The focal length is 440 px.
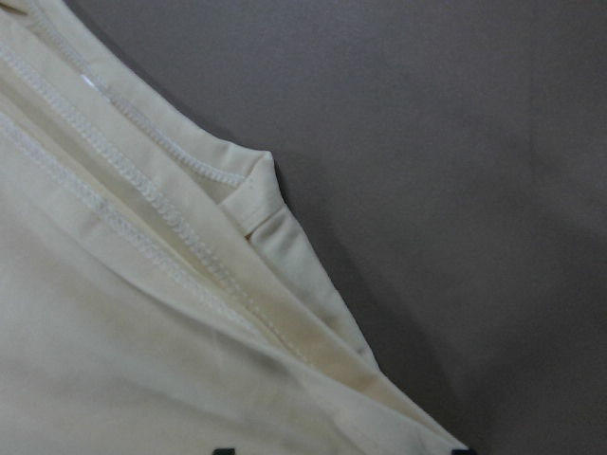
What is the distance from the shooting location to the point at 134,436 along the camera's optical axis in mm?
176

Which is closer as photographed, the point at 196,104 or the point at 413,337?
the point at 413,337

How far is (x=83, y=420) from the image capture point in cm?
18.2

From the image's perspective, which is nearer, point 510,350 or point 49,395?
point 510,350

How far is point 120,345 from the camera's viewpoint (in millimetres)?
180

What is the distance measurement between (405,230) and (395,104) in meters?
0.045

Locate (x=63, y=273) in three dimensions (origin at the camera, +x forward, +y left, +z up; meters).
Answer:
(0.188, 0.104, -0.020)

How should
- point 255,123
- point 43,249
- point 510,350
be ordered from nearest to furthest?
point 510,350
point 255,123
point 43,249

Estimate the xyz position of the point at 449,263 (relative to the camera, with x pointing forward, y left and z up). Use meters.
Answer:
(0.152, -0.050, -0.013)

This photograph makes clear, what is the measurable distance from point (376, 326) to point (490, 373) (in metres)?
0.041

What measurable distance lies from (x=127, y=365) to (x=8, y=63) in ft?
0.477

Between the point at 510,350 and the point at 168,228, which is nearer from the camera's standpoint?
the point at 510,350

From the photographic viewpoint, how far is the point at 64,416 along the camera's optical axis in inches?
7.25

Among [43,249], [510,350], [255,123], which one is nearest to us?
[510,350]

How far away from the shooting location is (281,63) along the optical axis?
0.168m

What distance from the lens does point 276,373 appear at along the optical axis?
166 millimetres

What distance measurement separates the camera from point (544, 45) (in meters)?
0.146

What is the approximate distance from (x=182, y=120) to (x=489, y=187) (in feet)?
0.395

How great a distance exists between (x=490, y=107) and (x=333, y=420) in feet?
0.408

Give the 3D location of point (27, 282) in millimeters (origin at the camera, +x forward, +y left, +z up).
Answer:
(192, 122, -25)

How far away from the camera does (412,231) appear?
0.155m

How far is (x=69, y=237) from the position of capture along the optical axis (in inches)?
7.40
